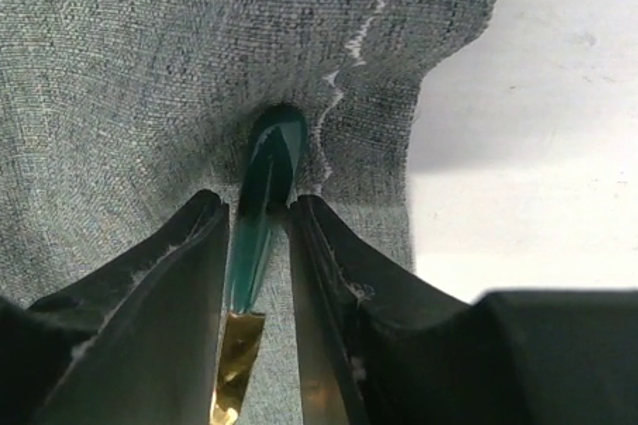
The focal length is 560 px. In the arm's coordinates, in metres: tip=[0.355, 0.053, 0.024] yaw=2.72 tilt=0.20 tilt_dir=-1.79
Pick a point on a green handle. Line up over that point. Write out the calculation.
Green handle: at (271, 159)
Spot straight below the gripper: (257, 202)
Gap right in the image ≈ 0.003 m
Gap up in the image ≈ 0.018 m
Image right, in the arm's axes = (cos(yaw), sin(yaw)) = (cos(2.72), sin(2.72)) = (-0.912, 0.409)
Image up, in the arm's axes = (-sin(yaw), cos(yaw)) = (-0.409, -0.912)
Move = gap right × image right + gap up × image up = 0.003 × (-0.912, 0.409) + 0.018 × (-0.409, -0.912) = (-0.010, -0.015) m
Target = tip + move = (0.355, 0.053) + (-0.010, -0.015) = (0.345, 0.038) m
Distance to move = √((-0.010)² + (-0.015)²) = 0.018 m
Lined up already (within 0.02 m)? 0.018 < 0.02, so yes
